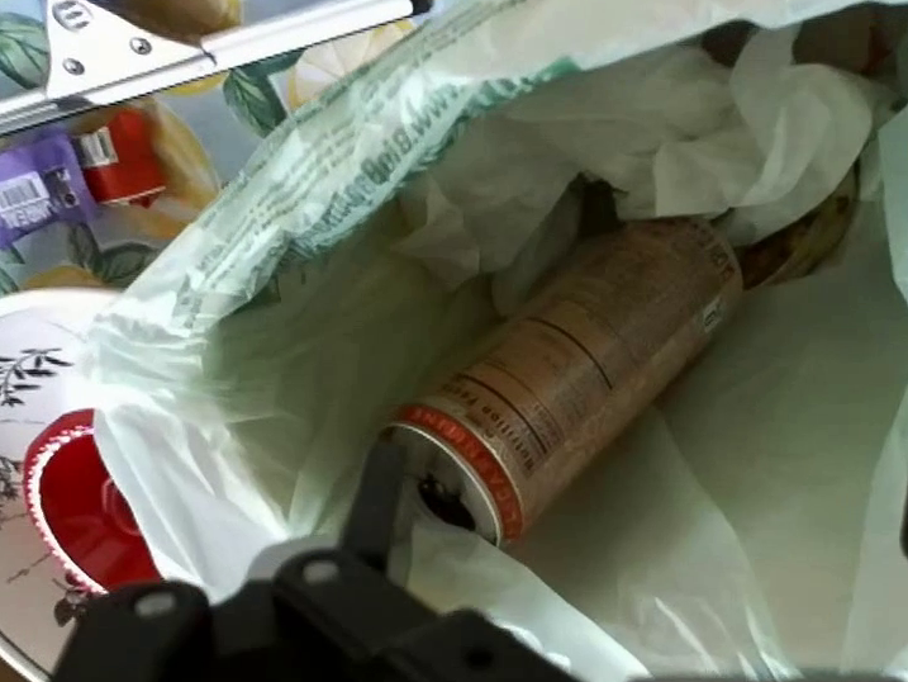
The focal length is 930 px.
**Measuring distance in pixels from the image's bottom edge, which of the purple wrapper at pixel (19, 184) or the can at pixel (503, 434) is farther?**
The purple wrapper

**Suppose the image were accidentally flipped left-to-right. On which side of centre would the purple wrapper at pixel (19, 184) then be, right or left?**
Right

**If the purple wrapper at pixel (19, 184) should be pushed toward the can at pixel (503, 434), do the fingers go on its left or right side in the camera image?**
Left

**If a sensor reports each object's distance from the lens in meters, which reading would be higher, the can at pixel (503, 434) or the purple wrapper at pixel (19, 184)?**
The purple wrapper

